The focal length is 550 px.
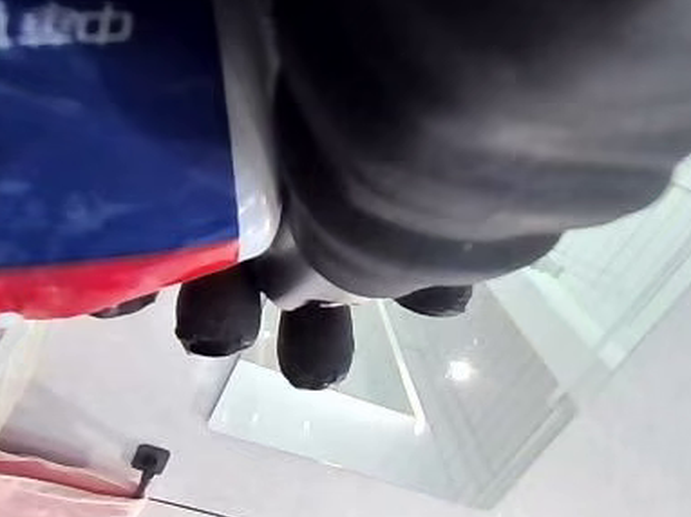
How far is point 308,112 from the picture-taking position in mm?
73

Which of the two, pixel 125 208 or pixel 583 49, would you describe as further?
pixel 125 208

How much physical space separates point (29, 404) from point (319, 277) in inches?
37.94

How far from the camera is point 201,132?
8.5 cm

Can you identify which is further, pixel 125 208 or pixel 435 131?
pixel 125 208

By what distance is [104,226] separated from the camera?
85 millimetres

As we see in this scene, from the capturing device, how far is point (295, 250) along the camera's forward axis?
9.4 cm

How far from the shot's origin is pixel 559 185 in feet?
0.234

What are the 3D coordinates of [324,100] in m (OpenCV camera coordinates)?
(-0.003, -0.020, 0.069)

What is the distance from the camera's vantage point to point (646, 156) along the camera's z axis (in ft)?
0.233

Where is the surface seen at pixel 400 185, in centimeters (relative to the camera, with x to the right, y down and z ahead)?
(0.7, -0.9, 7.0)

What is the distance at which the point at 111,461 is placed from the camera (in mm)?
923

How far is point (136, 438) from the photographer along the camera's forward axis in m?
0.922

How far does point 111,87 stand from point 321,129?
0.034 metres

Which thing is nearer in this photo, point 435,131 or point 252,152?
point 435,131

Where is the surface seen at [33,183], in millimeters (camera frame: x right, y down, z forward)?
(-48, -12, 80)

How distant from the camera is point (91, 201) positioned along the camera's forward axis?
0.084 m

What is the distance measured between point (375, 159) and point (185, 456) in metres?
0.988

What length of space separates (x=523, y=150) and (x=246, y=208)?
1.77 inches
